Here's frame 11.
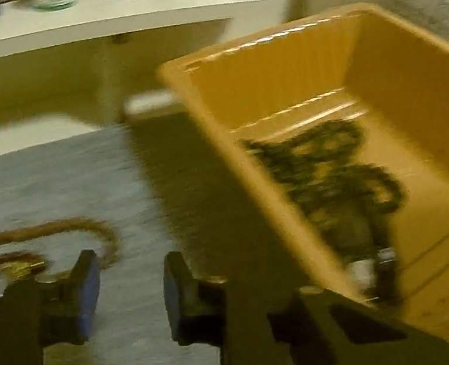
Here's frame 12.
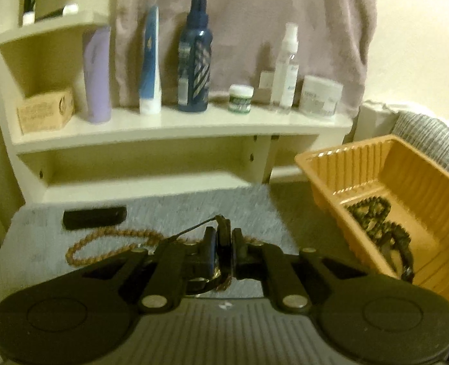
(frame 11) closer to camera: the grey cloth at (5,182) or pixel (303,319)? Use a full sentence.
The nearer to the camera, of the grey cloth at (5,182) and pixel (303,319), is pixel (303,319).
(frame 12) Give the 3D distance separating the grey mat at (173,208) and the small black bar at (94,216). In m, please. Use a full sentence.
The distance of the grey mat at (173,208) from the small black bar at (94,216) is about 0.093 metres.
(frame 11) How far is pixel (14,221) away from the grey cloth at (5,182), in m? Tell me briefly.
Pixel (14,221) and the grey cloth at (5,182) are 0.041 metres apart.
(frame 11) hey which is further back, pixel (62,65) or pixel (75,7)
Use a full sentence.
Ranking pixel (62,65) and pixel (75,7) by depth, the farther comes out as pixel (62,65).
